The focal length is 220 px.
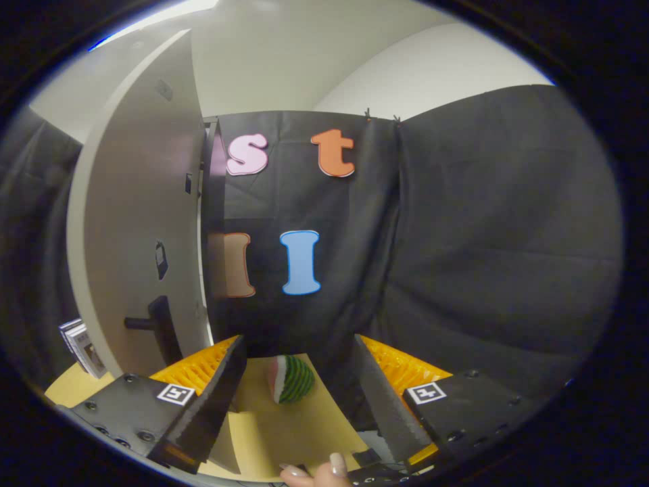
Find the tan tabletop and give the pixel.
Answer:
[294, 433]

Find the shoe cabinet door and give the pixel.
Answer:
[142, 222]

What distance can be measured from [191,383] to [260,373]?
84.5cm

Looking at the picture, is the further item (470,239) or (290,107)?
(290,107)

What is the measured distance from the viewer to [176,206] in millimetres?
265

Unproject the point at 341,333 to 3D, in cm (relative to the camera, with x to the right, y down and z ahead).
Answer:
(8.2, 45.0, 90.1)

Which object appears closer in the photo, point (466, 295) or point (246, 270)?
point (466, 295)

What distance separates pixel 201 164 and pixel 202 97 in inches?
80.52

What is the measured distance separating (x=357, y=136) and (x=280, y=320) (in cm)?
95.2

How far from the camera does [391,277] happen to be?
0.85 m

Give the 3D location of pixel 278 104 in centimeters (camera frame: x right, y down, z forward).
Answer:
(-41.9, -161.9, 178.3)

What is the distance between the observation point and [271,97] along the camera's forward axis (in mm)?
1636

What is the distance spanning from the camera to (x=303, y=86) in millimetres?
1508

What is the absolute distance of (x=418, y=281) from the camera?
73.0 cm

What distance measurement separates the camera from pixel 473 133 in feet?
1.69

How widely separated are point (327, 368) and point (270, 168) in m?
1.08

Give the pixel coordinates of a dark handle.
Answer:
(160, 328)

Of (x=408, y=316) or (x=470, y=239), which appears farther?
(x=408, y=316)

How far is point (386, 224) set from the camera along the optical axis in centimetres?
85.2

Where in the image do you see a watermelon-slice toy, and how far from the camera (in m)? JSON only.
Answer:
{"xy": [291, 379], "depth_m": 0.591}

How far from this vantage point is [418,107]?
0.75 metres
